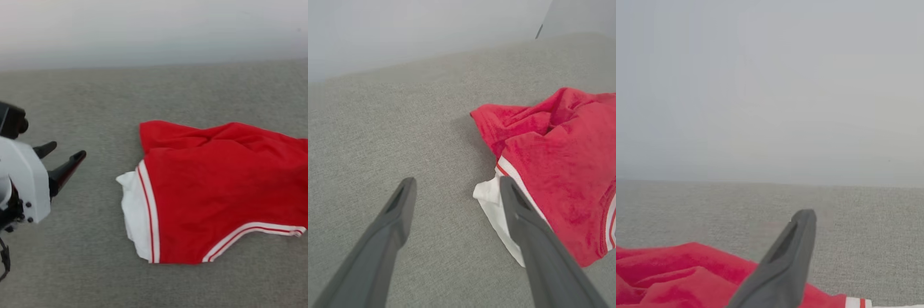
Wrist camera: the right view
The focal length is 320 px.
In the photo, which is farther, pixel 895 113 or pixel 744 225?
pixel 895 113

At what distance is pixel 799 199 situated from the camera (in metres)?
0.403

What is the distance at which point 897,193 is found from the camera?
38.6 cm

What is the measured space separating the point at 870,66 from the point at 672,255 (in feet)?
1.223

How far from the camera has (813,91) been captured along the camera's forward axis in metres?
0.523

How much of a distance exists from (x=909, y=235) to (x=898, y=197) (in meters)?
0.077

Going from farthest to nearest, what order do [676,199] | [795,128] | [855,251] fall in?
[795,128], [676,199], [855,251]

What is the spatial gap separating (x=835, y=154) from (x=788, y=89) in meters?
0.134

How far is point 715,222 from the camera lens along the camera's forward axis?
0.380m

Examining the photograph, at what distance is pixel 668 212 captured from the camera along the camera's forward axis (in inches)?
16.37

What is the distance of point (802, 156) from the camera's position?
579 millimetres

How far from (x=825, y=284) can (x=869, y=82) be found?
33.0 centimetres

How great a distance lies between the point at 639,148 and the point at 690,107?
13.2 centimetres

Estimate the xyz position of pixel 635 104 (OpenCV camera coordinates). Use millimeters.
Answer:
(-207, -79, 613)

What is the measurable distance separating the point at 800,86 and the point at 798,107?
3.5cm

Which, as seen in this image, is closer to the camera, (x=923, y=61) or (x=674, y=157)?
(x=923, y=61)

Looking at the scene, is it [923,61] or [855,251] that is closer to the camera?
[855,251]

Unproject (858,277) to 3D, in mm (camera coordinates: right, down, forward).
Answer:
(74, 108, 272)

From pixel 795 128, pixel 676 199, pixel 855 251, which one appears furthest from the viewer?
pixel 795 128

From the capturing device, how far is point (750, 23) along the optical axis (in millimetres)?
500

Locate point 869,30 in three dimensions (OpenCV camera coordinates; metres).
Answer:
(0.139, -0.179, 0.457)

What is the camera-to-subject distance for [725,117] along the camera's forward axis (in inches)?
22.94

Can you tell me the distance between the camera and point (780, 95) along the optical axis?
54.1 cm
